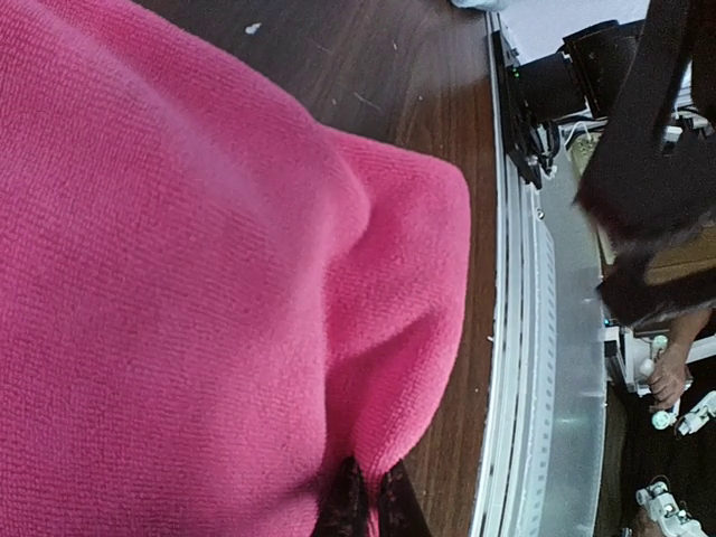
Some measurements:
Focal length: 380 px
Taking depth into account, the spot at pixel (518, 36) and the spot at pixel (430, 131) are 0.47 meters apart.
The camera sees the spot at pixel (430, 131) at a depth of 0.18 meters.
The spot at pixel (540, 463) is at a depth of 0.24 meters.
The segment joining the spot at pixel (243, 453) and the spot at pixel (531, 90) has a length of 0.36 meters.
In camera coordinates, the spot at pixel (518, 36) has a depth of 0.48 meters.
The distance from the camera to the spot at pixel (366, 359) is 0.09 meters.
